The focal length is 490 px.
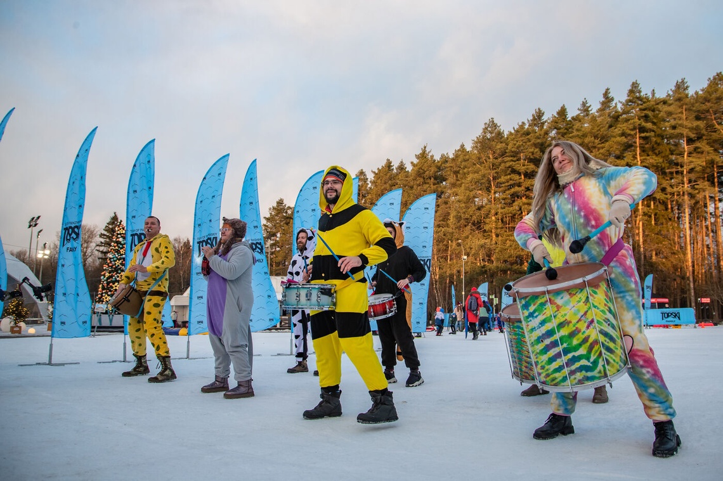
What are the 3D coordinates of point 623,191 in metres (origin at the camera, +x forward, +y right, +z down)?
(2.87, 1.54, -0.29)

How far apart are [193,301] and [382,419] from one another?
6997 millimetres

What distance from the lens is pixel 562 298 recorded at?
2.79 m

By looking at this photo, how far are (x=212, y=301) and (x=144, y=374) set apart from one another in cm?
208

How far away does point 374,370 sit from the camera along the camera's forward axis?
354cm

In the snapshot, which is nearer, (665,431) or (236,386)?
(665,431)

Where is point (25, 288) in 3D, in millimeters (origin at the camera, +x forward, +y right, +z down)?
(32938, -22628, 3248)

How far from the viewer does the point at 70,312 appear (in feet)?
26.1

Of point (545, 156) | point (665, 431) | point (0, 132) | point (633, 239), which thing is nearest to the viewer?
point (665, 431)

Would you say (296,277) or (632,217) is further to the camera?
(632,217)

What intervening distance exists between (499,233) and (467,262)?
14.1ft

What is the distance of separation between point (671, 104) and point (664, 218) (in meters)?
10.8

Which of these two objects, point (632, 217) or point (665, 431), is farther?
point (632, 217)

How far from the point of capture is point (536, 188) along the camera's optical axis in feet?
11.3

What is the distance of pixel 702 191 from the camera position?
41.4m

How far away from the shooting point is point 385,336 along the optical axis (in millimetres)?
5848

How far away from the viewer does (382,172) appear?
181 feet

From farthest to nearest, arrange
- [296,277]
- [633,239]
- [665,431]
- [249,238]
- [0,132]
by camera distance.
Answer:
[633,239]
[249,238]
[296,277]
[0,132]
[665,431]

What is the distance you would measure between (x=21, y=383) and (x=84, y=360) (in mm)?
3275

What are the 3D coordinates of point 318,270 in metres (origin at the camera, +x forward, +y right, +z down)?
(3.81, -0.33, 0.23)

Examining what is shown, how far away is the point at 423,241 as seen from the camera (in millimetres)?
13078

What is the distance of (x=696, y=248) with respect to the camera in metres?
43.7

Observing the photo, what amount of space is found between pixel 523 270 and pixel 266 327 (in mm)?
37716
